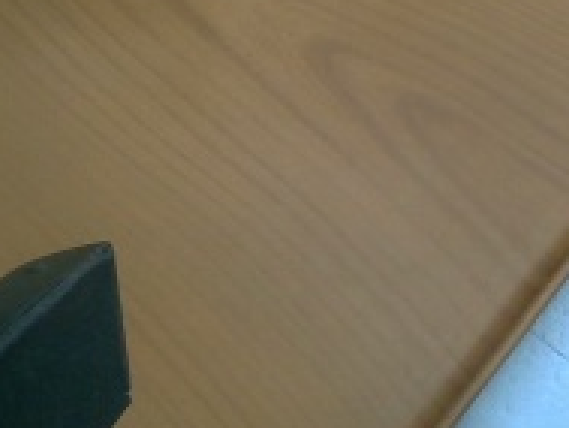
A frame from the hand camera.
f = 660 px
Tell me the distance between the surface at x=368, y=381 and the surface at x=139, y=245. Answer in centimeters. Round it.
Roughly 8 cm.
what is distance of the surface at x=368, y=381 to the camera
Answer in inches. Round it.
Somewhere near 7 in.
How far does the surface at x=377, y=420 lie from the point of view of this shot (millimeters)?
Maybe 162 mm.
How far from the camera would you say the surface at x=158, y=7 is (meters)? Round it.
It's 0.24 m away.
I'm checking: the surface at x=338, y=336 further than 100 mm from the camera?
Yes
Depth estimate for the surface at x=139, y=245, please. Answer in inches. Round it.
It's about 8 in away.
